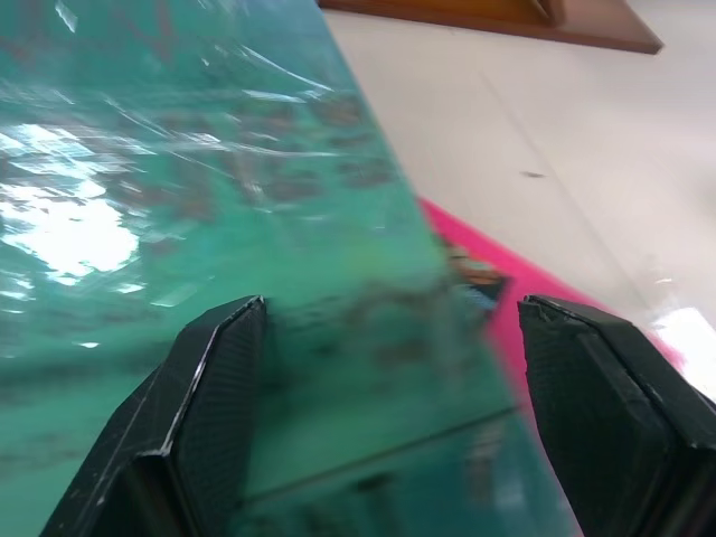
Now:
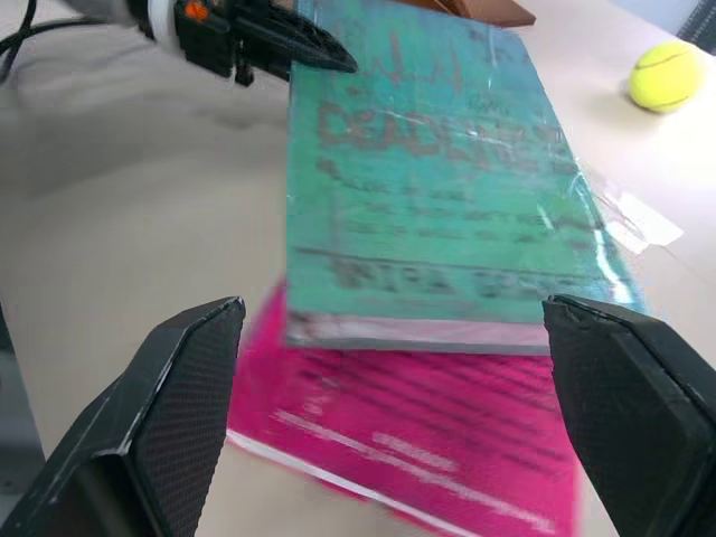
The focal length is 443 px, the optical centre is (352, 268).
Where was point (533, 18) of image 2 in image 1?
[665, 43]
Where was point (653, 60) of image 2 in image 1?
out of view
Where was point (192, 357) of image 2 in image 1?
on the gripper
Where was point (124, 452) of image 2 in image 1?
on the gripper
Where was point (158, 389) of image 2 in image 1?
on the gripper
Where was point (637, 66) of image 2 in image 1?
out of view
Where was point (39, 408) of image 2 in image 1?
out of view
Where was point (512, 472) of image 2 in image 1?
out of view
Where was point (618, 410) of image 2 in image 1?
on the gripper
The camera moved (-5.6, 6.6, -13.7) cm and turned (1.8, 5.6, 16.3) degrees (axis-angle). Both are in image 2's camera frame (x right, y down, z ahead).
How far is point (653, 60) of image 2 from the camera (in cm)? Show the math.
In image 1: out of view, so can't triangulate
Depth ≈ 40.9 cm
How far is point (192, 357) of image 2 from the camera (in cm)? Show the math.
In image 1: it moves with the camera, so can't triangulate
Depth ≈ 7.2 cm
